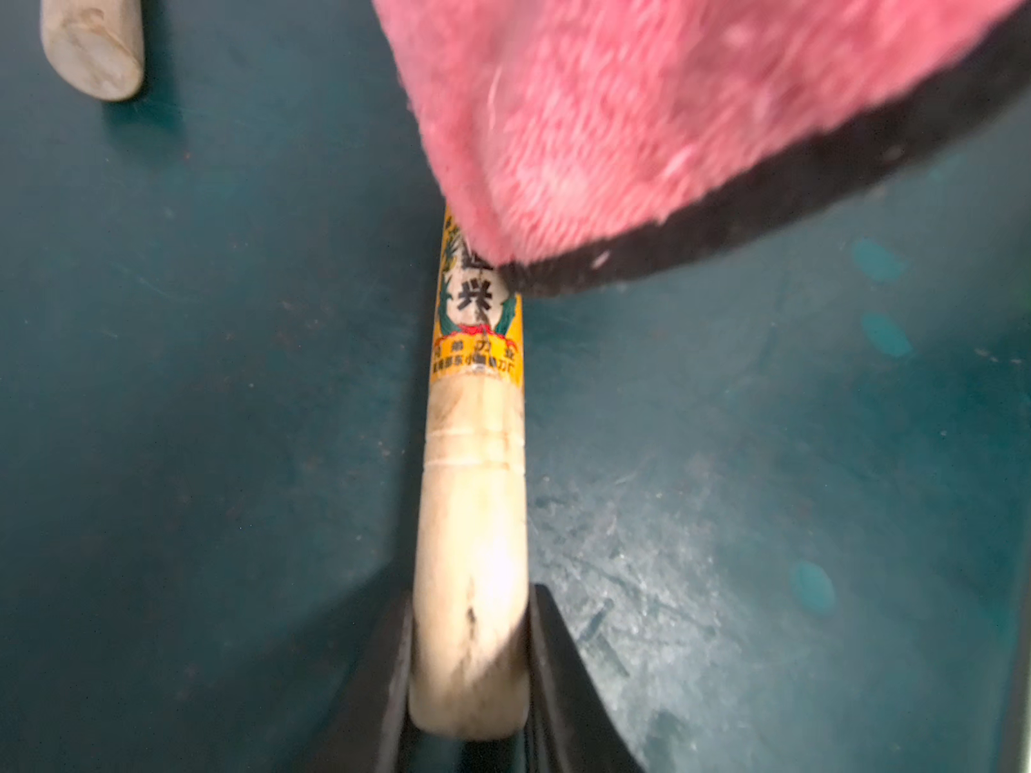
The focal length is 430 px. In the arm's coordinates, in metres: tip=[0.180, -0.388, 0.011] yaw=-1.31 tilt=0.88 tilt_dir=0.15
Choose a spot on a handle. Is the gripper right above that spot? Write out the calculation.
Handle: at (470, 586)
Where the gripper would land: (467, 621)
Error right in the image ≈ -0.003 m
Error up in the image ≈ 0.007 m
Image right, in the arm's axes = (cos(yaw), sin(yaw)) = (cos(-1.31), sin(-1.31)) = (0.258, -0.966)
Image up, in the arm's axes = (-sin(yaw), cos(yaw)) = (0.966, 0.258)
Move = error right × image right + error up × image up = -0.003 × (0.258, -0.966) + 0.007 × (0.966, 0.258) = (0.006, 0.005) m
Goal = tip + move = (0.180, -0.388) + (0.006, 0.005) = (0.186, -0.383) m
Distance to move = √(0.006² + 0.005²) = 0.008 m
Lined up (within 0.02 m)? 0.008 < 0.02, so yes
